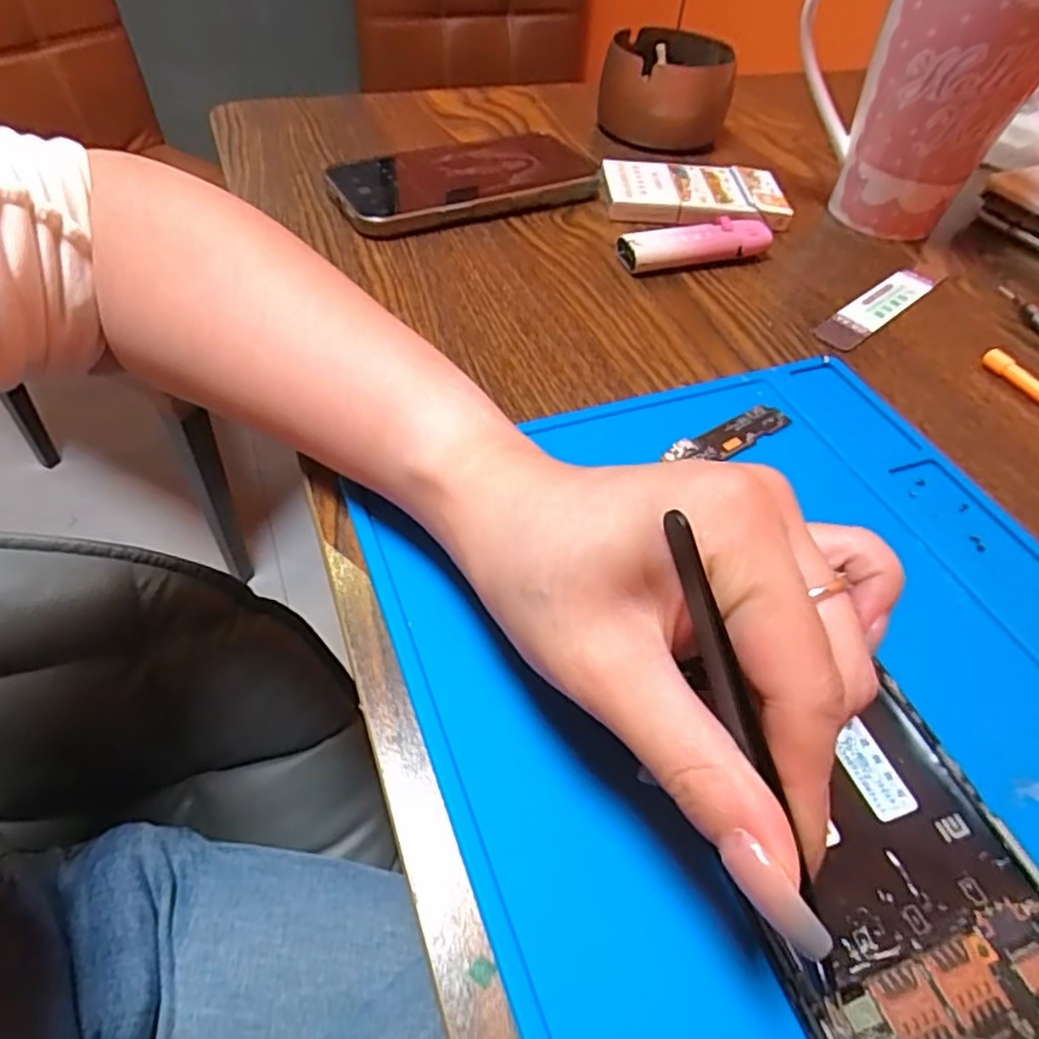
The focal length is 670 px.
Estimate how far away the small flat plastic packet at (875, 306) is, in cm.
34.8
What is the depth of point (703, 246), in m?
0.351
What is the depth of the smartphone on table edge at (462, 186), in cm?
38.5
